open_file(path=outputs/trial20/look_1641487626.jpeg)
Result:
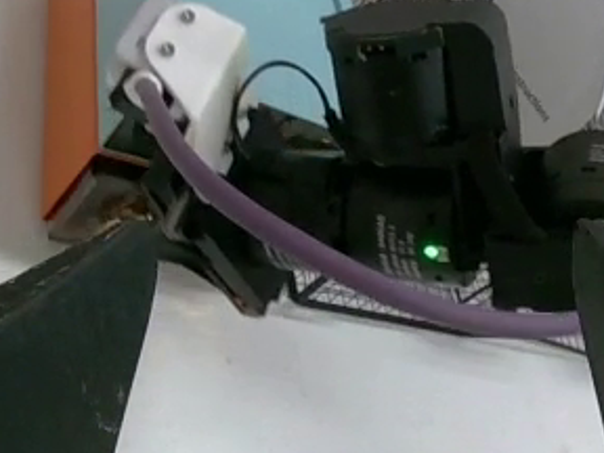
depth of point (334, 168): 35.1cm.
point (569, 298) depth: 30.5cm.
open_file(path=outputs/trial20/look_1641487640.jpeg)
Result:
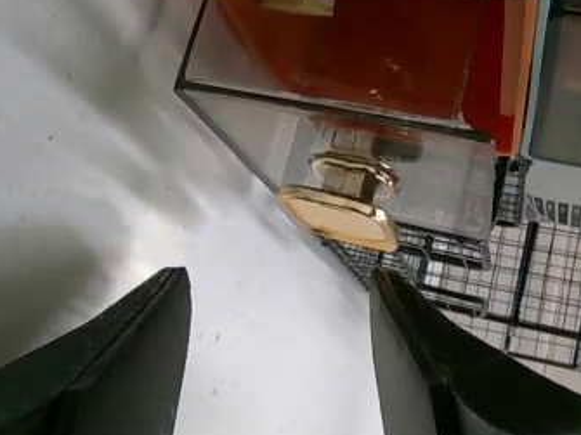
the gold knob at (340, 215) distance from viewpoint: 16.7cm.
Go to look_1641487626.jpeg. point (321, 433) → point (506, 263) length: 26.9cm.
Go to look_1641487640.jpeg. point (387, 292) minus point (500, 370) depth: 3.8cm.
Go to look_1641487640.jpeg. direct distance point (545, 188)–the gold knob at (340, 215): 21.2cm.
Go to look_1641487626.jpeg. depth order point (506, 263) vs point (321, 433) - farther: Point (321, 433).
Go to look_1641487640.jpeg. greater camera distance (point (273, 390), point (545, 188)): Point (545, 188).
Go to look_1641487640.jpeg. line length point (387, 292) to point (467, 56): 4.9cm.
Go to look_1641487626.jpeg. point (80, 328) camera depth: 12.1cm.
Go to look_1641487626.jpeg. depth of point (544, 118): 60.8cm.
